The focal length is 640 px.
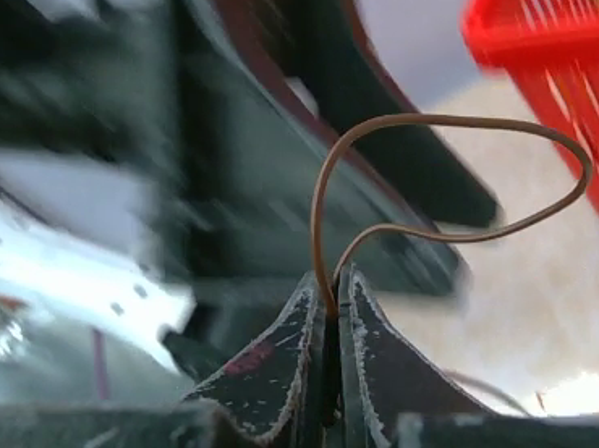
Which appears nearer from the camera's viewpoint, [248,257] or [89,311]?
[248,257]

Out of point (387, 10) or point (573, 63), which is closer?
point (573, 63)

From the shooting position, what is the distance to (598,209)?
0.431 metres

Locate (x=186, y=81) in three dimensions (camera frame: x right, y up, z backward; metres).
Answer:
(-0.030, 0.038, -0.171)

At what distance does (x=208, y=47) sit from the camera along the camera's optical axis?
0.549ft

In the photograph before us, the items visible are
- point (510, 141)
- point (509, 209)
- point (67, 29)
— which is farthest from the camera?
point (510, 141)

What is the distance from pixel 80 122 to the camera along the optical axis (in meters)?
0.224

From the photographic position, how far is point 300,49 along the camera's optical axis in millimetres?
241

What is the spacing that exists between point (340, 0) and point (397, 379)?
0.601ft

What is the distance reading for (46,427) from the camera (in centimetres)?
3.5

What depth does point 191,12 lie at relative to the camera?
16.4 cm

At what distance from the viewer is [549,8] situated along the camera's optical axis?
1.260ft

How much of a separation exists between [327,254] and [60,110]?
11.4 cm

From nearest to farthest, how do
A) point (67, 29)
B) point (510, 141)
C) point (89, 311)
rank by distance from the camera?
1. point (67, 29)
2. point (89, 311)
3. point (510, 141)

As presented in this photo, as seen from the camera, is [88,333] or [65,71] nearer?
[65,71]

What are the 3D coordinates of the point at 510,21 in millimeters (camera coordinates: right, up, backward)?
(120, 115, -347)

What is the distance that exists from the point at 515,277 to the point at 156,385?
0.369 meters

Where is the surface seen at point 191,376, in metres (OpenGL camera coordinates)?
(-0.071, -0.102, -0.439)

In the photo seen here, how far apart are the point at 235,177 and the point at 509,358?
354mm

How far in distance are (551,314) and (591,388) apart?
0.211 feet

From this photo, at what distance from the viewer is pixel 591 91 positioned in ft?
1.072

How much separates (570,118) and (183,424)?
37.5cm

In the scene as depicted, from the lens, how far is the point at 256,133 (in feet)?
0.562
